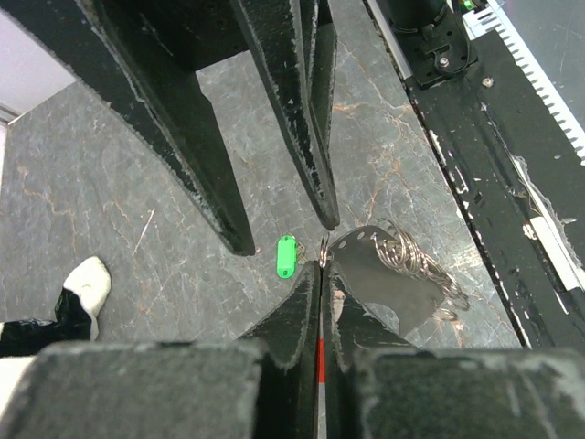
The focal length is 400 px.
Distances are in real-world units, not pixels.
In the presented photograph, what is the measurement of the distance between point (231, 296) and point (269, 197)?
12.6 centimetres

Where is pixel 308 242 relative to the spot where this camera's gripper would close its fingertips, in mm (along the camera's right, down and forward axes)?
(8, 7, 295)

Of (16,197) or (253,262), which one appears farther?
(16,197)

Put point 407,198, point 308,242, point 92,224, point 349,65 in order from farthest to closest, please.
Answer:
point 92,224, point 349,65, point 308,242, point 407,198

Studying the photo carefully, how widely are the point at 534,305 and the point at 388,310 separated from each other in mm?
129

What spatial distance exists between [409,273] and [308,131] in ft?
0.993

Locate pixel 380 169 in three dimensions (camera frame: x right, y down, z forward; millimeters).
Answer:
(99, -55, 432)

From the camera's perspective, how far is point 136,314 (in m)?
0.521

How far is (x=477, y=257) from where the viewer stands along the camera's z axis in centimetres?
35.9

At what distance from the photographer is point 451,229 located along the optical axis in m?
0.378

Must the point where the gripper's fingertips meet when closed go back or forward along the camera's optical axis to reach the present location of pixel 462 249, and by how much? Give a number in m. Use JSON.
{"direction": "forward", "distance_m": 0.218}

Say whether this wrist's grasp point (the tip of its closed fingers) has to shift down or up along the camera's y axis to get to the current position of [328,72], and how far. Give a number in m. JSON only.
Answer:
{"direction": "up", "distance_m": 0.073}

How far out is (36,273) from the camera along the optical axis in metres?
0.635

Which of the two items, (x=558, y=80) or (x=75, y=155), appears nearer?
(x=558, y=80)

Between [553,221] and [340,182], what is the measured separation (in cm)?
21.8

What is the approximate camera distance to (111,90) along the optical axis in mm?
108

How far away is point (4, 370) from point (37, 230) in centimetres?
29.6

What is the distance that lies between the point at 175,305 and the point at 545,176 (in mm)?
433

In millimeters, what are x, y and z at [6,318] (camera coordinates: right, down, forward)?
(-428, 150, 630)

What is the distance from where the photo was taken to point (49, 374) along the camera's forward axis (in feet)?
0.110

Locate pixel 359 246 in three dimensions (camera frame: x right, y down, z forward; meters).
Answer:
(0.072, 0.029, 0.415)

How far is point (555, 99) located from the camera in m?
0.369

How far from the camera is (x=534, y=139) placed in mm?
365

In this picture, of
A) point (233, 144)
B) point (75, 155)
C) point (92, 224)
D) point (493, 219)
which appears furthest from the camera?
point (75, 155)

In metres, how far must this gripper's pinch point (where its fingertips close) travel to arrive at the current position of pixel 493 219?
0.281

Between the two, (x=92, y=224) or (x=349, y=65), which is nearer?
(x=349, y=65)

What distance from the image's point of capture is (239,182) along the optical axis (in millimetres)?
515
